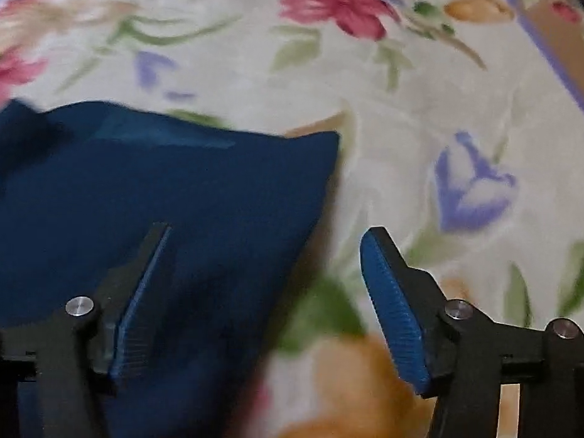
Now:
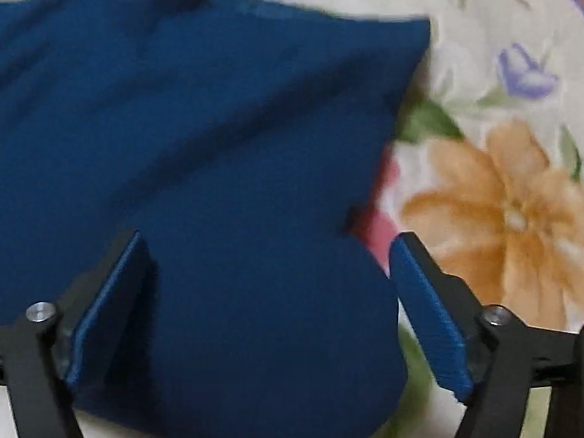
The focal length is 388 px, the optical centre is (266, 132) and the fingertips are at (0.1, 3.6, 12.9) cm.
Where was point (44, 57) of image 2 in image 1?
out of view
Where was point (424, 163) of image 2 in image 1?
[305, 382]
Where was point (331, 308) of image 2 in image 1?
out of view
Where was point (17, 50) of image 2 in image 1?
out of view
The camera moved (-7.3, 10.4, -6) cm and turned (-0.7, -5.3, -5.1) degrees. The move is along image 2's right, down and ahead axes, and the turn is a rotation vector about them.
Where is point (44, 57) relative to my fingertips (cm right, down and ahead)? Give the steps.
Same point in image 1: out of view, so can't triangulate
Depth ≈ 25.8 cm
Right of the camera ≈ -17.1 cm
Down from the camera ≈ -5.8 cm
Offset = (right, down, depth) - fingertips = (-17.1, -5.8, 25.8) - (0.1, 3.6, 12.9) = (-17.2, -9.4, 12.9) cm
Between the fingers? no
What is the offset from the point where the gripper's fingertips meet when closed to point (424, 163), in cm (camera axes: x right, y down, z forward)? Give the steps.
Same point in image 1: (305, 382)
Lens distortion: too large to triangulate
Depth ≈ 22.3 cm
Right of the camera ≈ 9.6 cm
Down from the camera ≈ 1.9 cm
Offset = (right, down, depth) - fingertips = (9.6, 1.9, 22.3) - (0.1, 3.6, 12.9) = (9.5, -1.7, 9.4) cm
Between the fingers? no
